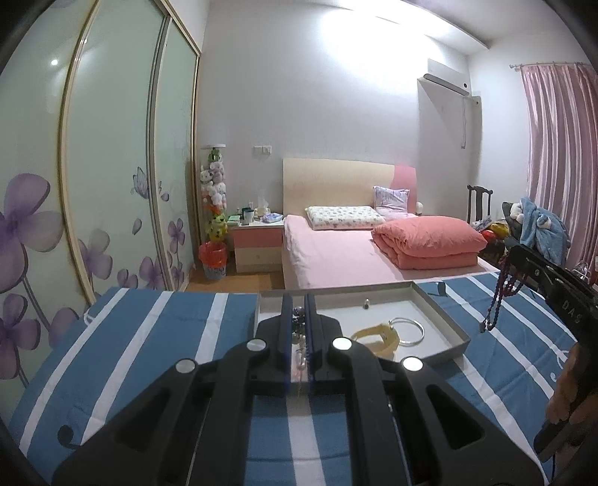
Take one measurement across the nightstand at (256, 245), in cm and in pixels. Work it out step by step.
Physical size ~ 47.5 cm
Opposite edges: (256, 221), (257, 272)
Size in pixels = sqrt((257 - 256)**2 + (272 - 221)**2) = 51 px
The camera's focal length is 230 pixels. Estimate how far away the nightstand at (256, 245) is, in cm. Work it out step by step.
Depth = focal length * physical size / size in pixels = 230 * 47.5 / 51 = 214.2 cm
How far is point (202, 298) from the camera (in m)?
0.438
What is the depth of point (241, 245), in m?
2.006
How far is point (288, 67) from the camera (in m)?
1.818
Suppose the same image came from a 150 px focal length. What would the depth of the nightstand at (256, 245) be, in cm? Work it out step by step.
Depth = focal length * physical size / size in pixels = 150 * 47.5 / 51 = 139.7 cm
